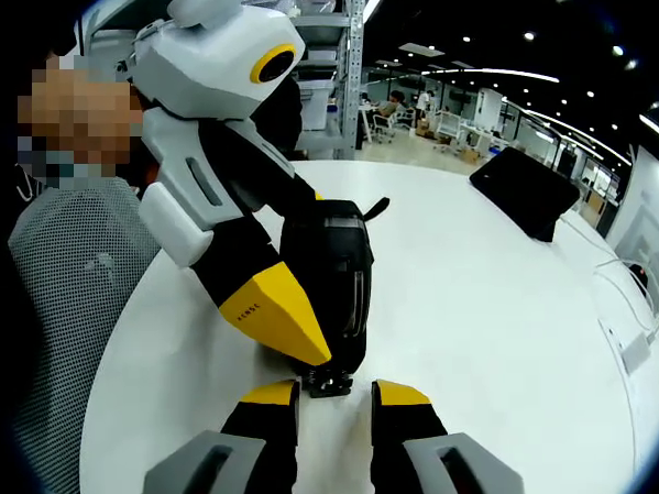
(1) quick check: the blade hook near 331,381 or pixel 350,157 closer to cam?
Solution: It's the blade hook near 331,381.
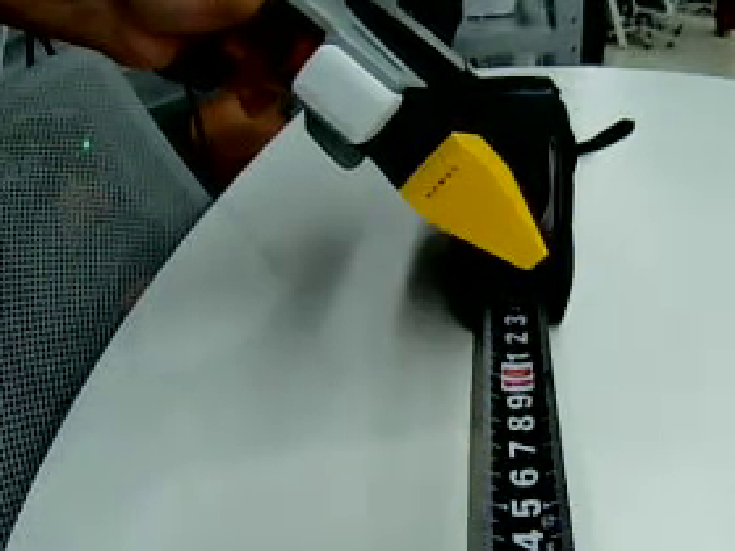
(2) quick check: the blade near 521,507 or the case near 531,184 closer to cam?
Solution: It's the blade.
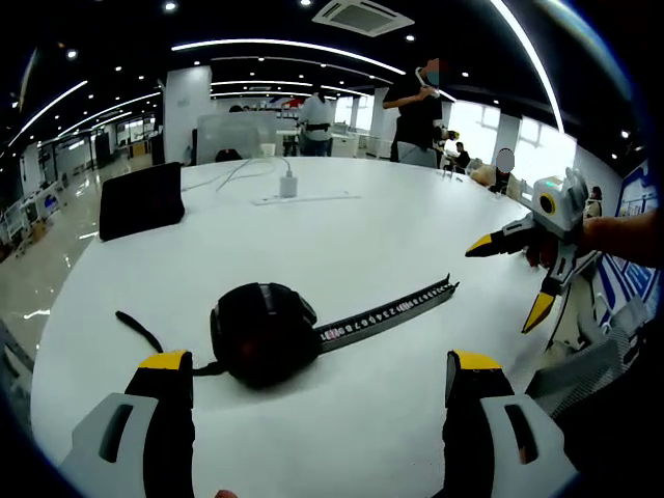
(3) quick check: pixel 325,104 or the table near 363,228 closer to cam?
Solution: It's the table near 363,228.
